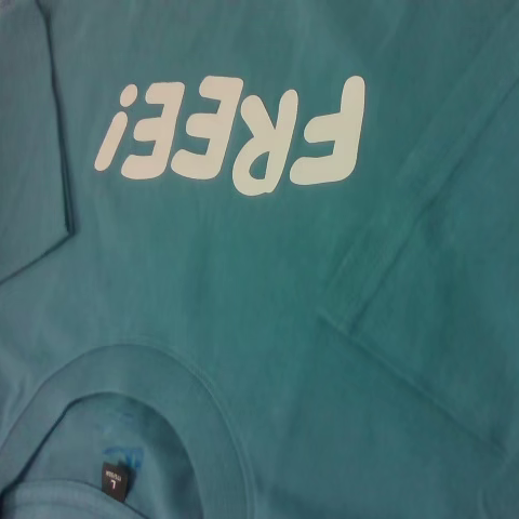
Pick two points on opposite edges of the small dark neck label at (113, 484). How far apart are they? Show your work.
Real size: about 1.4 cm
Endpoints: (112, 497), (115, 466)
Apparent size = sqrt((115 - 112)^2 + (497 - 466)^2) = 31 px
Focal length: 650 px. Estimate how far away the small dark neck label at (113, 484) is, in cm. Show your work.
Distance = focal length * real size / apparent size = 650 * 1.4 / 31 = 29.4 cm
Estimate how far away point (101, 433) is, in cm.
32.0
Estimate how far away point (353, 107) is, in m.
0.287
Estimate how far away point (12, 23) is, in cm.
47.6
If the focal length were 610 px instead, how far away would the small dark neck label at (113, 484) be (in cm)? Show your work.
Distance = focal length * real size / apparent size = 610 * 1.4 / 31 = 27.5 cm
